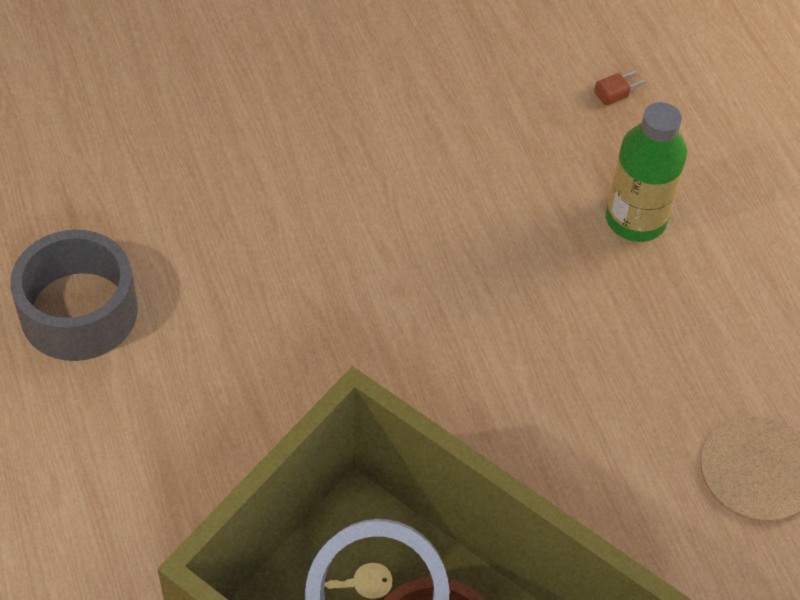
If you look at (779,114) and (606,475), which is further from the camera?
(779,114)

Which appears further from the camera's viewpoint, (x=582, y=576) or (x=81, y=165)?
(x=81, y=165)

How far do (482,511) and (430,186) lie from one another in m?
0.356

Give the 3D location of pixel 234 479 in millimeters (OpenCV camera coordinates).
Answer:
(-125, 135, 1195)

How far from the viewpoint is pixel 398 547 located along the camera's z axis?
1.165m

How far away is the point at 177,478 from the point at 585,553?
327mm

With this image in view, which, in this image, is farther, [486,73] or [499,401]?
[486,73]

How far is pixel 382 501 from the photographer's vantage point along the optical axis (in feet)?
3.891

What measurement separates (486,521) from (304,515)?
0.143 metres

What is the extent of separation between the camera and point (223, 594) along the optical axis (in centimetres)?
111.7

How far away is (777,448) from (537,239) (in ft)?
0.872

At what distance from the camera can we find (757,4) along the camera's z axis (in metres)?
1.502

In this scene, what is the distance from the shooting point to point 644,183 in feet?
4.180

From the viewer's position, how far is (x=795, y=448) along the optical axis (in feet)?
4.015

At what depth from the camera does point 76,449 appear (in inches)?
47.44

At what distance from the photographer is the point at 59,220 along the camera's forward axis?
4.355ft

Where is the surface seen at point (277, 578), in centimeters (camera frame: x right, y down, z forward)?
(-8.9, 20.2, 114.8)
